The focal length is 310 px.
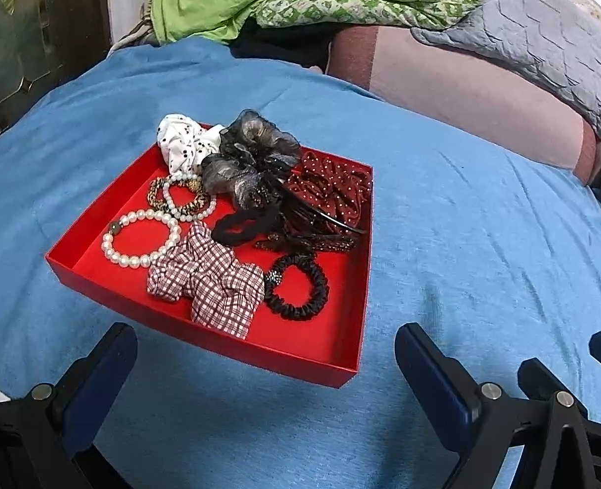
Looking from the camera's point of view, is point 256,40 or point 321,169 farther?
point 256,40

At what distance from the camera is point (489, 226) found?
1.178 ft

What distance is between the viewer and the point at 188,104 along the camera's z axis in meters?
0.432

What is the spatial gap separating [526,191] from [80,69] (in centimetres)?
134.9

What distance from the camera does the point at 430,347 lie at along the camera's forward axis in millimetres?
91

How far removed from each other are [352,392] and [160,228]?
0.692 ft

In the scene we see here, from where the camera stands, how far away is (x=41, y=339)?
0.533 ft

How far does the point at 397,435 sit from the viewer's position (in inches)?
6.98

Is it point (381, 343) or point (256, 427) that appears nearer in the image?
point (256, 427)

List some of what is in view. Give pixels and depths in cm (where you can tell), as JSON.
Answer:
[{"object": "red tray", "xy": [314, 352]}, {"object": "black scrunchie", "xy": [299, 287], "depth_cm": 24.2}, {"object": "white bead bracelet", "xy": [140, 238]}, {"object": "checked scrunchie", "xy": [210, 287], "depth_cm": 18.5}, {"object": "blue cover", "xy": [468, 252], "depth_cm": 31.5}]

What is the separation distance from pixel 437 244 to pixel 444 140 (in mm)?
302

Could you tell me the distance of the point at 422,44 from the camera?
1.780ft

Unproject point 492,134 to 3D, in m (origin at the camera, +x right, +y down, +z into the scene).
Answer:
(0.474, -0.257, 0.598)

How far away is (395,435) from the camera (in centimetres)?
17.8

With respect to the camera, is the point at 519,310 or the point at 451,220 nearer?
the point at 519,310

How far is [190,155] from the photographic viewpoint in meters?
0.289

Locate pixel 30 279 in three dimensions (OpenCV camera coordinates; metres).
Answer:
(-0.236, 0.033, 0.189)

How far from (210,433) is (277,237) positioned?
152 millimetres
